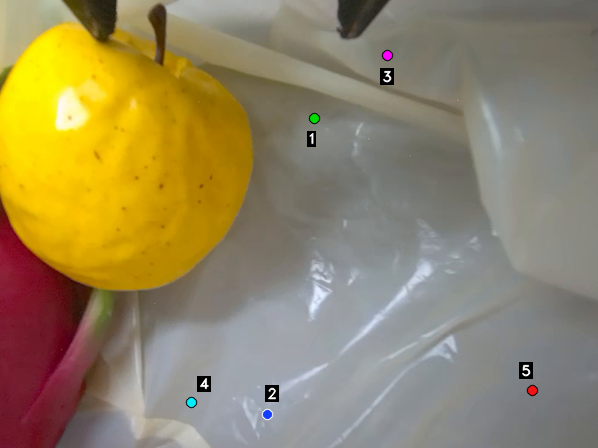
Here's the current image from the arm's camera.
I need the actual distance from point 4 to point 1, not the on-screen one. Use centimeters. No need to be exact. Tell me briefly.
Just about 11 centimetres.
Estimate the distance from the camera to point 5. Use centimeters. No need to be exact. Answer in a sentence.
It's 13 centimetres away.
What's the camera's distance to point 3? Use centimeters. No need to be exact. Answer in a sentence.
It's about 14 centimetres away.
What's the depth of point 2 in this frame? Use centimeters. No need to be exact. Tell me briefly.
Somewhere near 13 centimetres.
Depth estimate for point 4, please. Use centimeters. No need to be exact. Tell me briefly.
Roughly 14 centimetres from the viewpoint.
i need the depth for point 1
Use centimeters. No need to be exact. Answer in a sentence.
I'd estimate 15 centimetres.
